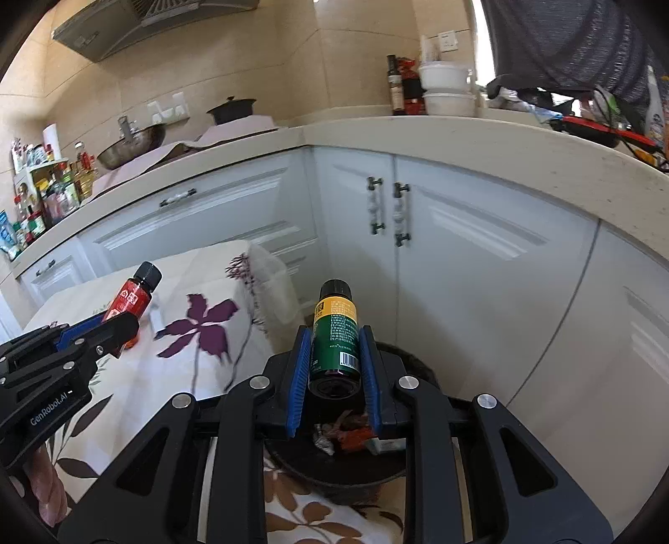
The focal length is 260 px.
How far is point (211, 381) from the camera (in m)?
0.202
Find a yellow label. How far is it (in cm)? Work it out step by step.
Position in the image: (333, 304)
Opposite edges: (315, 308), (356, 310)
Span in the image = √((356 − 315)² + (310 − 308)²) = 41 px
Actual span ≈ 2.2 cm
Depth = focal length × actual span ÷ span in the image = 260 × 2.2 ÷ 41 = 14.0 cm
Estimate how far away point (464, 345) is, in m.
0.396
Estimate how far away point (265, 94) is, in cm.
100.8
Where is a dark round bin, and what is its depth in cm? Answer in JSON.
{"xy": [349, 478], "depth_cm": 26.3}
